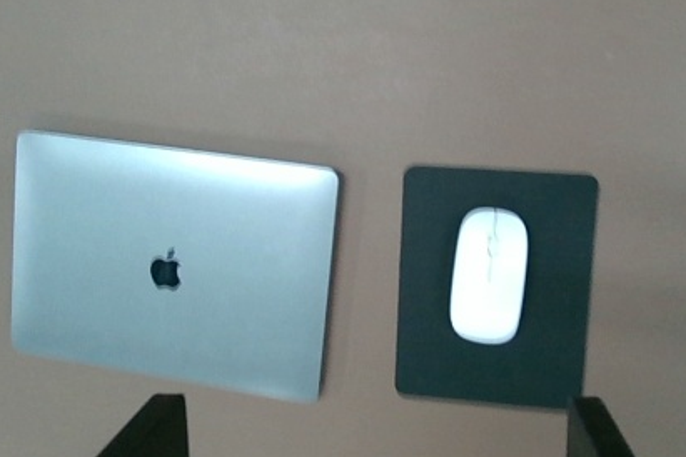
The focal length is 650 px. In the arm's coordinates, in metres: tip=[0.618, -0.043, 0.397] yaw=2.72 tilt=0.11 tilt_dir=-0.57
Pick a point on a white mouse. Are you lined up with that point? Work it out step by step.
White mouse: pixel (491, 241)
Spot straight below the gripper: (457, 224)
Gap right in the picture ≈ 0.030 m
Gap up in the picture ≈ -0.011 m
Picture right, in the arm's axes = (cos(yaw), sin(yaw)) = (cos(2.72), sin(2.72)) = (-0.912, 0.409)
Picture up, in the arm's axes = (-sin(yaw), cos(yaw)) = (-0.409, -0.912)
Move = gap right × picture right + gap up × picture up = 0.030 × (-0.912, 0.409) + (-0.011) × (-0.409, -0.912) = (-0.023, 0.022) m
Target = tip + move = (0.618, -0.043) + (-0.023, 0.022) = (0.595, -0.021) m
Length of the move = √((-0.023)² + 0.022²) = 0.032 m
Lined up (within 0.02 m)? 0.032 ≥ 0.02, so no
